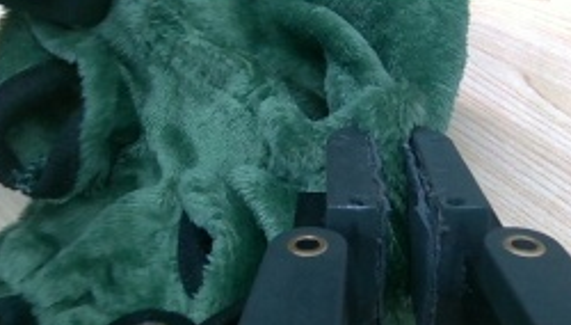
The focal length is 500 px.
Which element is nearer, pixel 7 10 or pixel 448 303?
pixel 448 303

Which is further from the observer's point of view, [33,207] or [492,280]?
[33,207]

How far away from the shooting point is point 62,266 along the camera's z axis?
172 mm

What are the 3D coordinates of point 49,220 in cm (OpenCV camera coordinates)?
(-8.4, 2.1, 19.0)

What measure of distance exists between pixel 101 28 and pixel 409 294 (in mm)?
128

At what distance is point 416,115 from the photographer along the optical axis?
10.7 centimetres

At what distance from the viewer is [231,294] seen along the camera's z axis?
99mm

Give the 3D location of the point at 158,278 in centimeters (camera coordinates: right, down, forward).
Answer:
(-3.7, 3.4, 15.3)

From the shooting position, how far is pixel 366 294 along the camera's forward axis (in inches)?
3.09

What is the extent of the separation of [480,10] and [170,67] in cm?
15.7

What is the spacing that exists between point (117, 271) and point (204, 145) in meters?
0.061

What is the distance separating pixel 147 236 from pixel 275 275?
10.3 centimetres

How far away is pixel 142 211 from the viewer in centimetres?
16.3

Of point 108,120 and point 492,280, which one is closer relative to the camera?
point 492,280

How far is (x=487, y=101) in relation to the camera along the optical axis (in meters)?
0.199

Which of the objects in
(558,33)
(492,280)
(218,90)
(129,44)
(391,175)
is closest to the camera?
(492,280)

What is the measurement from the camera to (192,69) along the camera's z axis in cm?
13.8

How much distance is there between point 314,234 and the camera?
72 millimetres

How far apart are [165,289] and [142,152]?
0.051 m

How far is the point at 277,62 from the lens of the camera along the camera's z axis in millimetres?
143

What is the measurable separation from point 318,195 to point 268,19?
3.06 inches

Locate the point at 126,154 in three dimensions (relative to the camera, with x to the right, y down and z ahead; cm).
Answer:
(-5.4, -0.3, 18.0)

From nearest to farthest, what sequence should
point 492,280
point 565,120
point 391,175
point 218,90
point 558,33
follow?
point 492,280
point 391,175
point 218,90
point 565,120
point 558,33
